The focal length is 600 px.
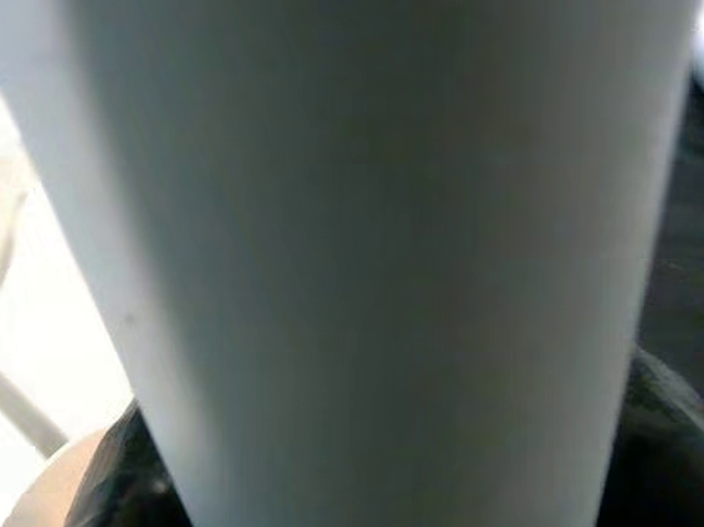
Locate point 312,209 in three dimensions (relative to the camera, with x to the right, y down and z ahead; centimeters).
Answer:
(-0.3, -0.4, 4.4)

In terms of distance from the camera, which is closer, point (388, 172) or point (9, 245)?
point (388, 172)

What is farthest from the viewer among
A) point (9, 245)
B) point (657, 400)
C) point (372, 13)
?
point (9, 245)

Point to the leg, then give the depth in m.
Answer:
[362, 204], 0.044 m

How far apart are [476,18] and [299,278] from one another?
0.074 feet

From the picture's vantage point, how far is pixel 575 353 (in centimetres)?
5.6

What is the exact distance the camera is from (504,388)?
0.05 meters

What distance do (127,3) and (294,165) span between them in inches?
0.62

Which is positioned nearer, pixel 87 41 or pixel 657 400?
pixel 87 41

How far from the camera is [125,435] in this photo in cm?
6.5

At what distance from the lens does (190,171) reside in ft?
0.14

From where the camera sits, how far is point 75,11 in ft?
0.13

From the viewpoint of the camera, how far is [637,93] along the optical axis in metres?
0.05

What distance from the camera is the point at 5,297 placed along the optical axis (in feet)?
0.86

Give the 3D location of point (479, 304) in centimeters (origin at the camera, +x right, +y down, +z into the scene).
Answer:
(1.0, 0.3, 4.9)

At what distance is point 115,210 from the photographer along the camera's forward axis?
47 millimetres

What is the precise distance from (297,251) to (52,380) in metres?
0.20

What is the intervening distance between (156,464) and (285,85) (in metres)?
0.04
